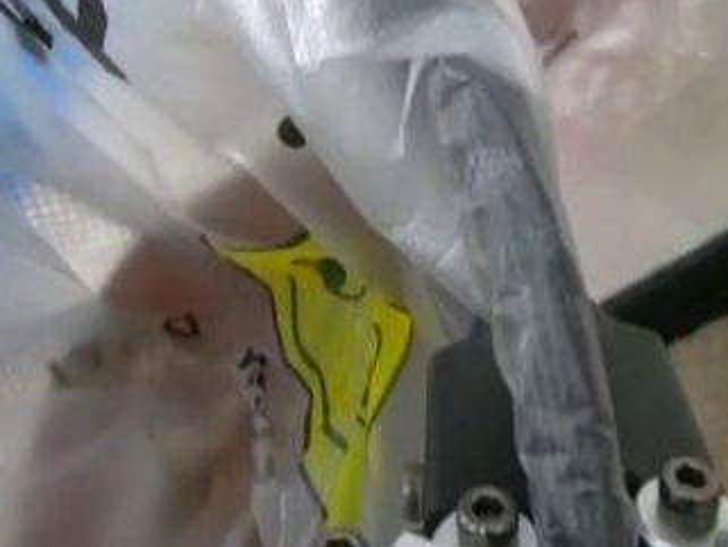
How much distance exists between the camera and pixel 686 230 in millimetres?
461

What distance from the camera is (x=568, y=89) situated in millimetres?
330

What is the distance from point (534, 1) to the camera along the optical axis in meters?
0.324

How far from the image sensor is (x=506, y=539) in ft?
0.294

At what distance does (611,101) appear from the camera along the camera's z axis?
321 millimetres

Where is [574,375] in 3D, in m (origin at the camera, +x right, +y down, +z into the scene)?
(0.028, 0.010, 0.093)

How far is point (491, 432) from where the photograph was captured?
103 millimetres

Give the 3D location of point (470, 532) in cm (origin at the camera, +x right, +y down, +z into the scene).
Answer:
(1.3, 2.4, 9.0)

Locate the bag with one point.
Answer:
(184, 10)

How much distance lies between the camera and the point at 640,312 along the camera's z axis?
1.638 ft

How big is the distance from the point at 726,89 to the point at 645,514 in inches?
14.35

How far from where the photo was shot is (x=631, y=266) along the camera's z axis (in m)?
0.488

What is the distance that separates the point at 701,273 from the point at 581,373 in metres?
0.425
